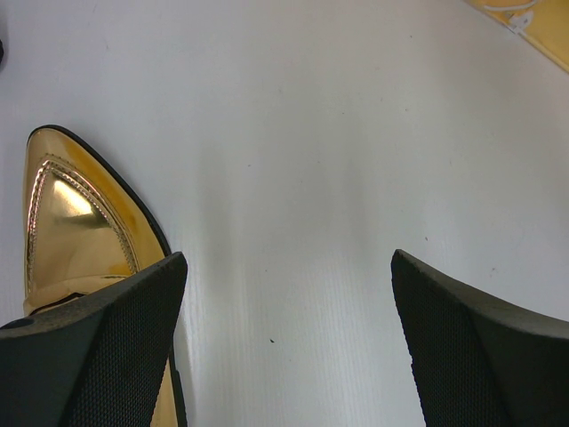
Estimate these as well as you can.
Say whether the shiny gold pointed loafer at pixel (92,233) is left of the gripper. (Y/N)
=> Y.
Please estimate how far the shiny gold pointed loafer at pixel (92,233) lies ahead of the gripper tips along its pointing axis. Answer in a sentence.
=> Looking down the gripper's axis, the fingertips are behind the shiny gold pointed loafer at pixel (92,233) by 2.8 inches.
